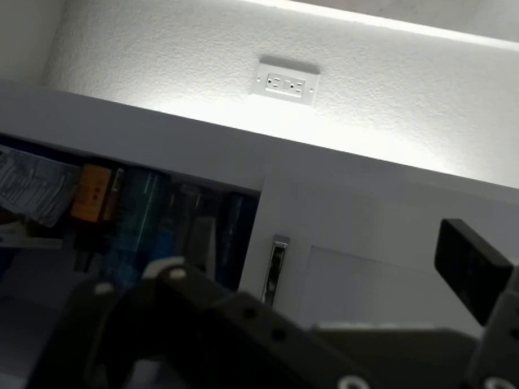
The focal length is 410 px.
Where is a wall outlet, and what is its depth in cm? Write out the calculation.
Position in the image: (287, 84)
Opposite edges: (255, 78), (315, 90)
Size in pixels = √((315 − 255)² + (90 − 78)²) = 61 px
Physical size ≈ 11.2 cm
Distance from the camera = focal length × physical size / size in pixels = 410 × 11.2 / 61 = 75.3 cm
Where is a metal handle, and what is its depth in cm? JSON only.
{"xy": [280, 244], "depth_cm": 35.6}
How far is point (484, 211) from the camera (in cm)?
38.2
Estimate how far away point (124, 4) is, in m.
0.787
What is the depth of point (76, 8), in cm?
79.0
